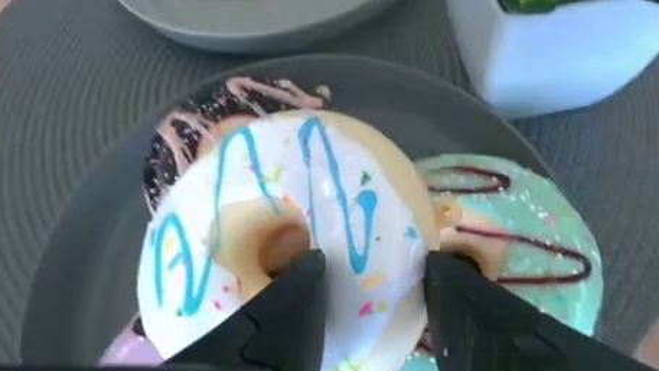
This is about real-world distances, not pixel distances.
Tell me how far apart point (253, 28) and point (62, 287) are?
0.15m

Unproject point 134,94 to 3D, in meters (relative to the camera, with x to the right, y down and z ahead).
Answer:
(-0.099, -0.046, 0.242)

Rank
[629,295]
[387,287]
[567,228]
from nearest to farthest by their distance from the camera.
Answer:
[387,287] < [567,228] < [629,295]

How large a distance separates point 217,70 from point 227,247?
154mm

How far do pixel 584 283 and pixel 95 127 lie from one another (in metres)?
0.22

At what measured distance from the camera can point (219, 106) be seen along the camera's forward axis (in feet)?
0.62

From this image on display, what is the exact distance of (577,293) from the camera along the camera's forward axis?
0.411ft

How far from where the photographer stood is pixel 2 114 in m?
0.25

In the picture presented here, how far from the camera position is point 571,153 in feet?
0.64

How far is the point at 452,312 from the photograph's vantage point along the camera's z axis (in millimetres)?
85

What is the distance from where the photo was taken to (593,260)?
13.1cm

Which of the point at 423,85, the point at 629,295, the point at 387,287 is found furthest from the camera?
the point at 423,85

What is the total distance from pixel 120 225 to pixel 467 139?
0.15 metres

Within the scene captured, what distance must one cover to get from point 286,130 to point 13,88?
0.22 metres

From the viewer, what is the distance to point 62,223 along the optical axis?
18.6 cm

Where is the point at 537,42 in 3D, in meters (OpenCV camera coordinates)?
(0.067, -0.046, 0.152)

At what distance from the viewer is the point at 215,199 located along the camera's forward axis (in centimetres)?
11.3

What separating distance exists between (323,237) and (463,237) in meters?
0.06

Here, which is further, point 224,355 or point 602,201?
point 602,201

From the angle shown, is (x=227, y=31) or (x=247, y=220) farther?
(x=227, y=31)

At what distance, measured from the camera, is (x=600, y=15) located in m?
0.14

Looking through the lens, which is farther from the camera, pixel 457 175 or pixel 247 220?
pixel 457 175

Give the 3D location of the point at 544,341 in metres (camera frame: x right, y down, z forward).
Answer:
(0.030, 0.022, 0.064)
